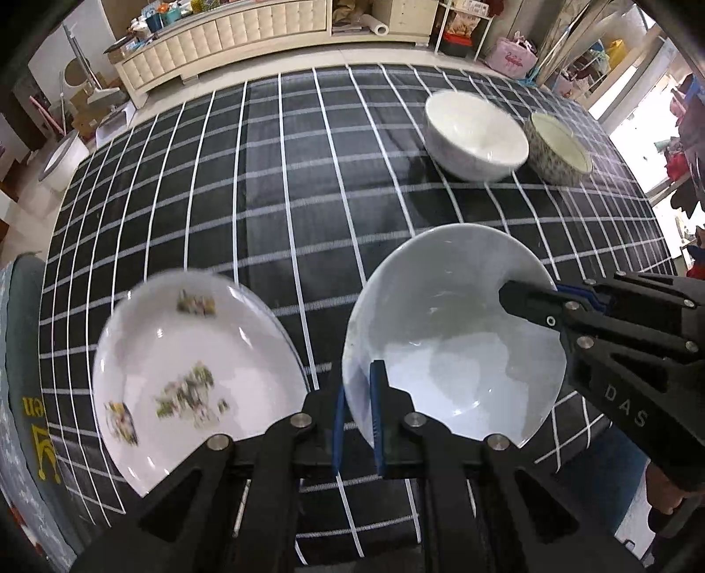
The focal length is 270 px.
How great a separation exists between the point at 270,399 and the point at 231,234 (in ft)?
0.477

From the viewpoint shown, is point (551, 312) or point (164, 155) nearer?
point (551, 312)

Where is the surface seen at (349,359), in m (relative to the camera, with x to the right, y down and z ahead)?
(-0.003, 0.024, 0.103)

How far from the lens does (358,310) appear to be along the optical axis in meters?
0.105

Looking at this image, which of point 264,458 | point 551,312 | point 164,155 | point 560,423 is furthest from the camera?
point 164,155

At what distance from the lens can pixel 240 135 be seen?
25.0cm

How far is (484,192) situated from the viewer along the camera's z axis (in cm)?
24.6

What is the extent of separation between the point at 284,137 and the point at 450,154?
0.571 ft

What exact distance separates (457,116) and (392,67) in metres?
0.185

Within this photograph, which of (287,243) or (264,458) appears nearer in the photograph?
(264,458)

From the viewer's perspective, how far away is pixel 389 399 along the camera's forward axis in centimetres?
9.1

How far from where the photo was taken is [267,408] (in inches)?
6.28

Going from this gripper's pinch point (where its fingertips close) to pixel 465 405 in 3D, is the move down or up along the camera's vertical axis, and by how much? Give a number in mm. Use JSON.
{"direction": "down", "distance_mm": 28}

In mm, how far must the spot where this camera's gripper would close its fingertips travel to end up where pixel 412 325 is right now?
38

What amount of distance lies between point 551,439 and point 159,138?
0.587 meters

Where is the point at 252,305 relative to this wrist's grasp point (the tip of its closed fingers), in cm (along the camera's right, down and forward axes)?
(-6.3, -2.9, 2.3)

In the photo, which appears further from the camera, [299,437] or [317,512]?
[317,512]

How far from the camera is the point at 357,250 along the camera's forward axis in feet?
0.720

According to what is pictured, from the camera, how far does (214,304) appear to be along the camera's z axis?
6.52 inches

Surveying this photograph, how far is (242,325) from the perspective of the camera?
16.5 cm

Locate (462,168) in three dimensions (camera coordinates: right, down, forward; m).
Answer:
(0.095, -0.115, 0.211)

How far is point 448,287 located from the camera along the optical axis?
0.142 metres

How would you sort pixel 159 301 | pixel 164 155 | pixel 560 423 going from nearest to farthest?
pixel 159 301, pixel 560 423, pixel 164 155

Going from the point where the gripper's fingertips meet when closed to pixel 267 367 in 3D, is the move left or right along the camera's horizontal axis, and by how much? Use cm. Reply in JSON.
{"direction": "left", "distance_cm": 5.7}

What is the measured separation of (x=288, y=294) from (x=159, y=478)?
0.189 m

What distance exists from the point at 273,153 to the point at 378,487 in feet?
1.058

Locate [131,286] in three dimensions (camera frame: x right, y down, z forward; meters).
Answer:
(-0.223, -0.010, 0.197)
